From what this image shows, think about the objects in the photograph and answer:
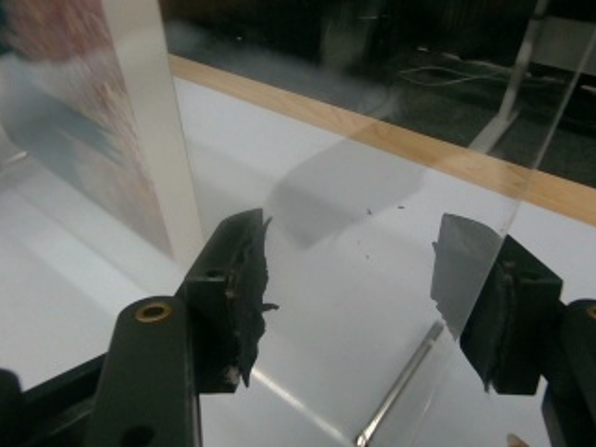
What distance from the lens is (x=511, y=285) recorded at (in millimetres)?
72

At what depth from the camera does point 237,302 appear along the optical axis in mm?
78

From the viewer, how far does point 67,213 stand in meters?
0.276

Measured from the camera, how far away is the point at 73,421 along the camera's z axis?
63mm

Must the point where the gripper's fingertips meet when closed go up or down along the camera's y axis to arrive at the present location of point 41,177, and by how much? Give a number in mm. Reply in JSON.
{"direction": "up", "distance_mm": 41}

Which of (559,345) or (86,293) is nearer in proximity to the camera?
(559,345)

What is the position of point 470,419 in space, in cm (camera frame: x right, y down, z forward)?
(7.4, 8.4, 17.0)

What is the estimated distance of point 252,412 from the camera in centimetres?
17.6

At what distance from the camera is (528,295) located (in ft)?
0.230

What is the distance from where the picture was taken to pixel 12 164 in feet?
1.056

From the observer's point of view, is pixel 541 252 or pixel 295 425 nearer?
pixel 295 425

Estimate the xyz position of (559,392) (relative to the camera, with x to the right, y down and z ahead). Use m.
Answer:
(0.044, 0.028, 0.066)

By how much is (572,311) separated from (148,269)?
8.56 inches

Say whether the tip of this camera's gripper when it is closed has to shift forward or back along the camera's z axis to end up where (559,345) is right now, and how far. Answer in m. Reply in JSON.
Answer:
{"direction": "back", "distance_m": 0.044}

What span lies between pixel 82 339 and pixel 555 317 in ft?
0.680

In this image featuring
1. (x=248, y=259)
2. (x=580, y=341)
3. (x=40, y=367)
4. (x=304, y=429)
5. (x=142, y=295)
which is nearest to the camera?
(x=580, y=341)

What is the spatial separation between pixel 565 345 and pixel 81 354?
0.205 meters

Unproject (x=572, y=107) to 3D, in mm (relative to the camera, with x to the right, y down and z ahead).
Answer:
(1113, -472, 1589)

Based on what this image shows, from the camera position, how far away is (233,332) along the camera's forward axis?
0.252 ft

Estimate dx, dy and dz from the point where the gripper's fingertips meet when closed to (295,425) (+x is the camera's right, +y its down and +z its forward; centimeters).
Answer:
(-1.4, 7.9, 5.9)

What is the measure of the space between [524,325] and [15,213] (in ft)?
1.021

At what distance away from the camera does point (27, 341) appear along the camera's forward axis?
20.5cm

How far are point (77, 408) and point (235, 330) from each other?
2.8 centimetres

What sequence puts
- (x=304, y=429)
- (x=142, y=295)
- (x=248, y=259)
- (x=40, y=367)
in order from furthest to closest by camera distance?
(x=142, y=295) → (x=40, y=367) → (x=304, y=429) → (x=248, y=259)

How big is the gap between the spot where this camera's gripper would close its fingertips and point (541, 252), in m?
0.183

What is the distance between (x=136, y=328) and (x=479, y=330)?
0.064m

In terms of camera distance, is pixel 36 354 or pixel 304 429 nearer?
pixel 304 429
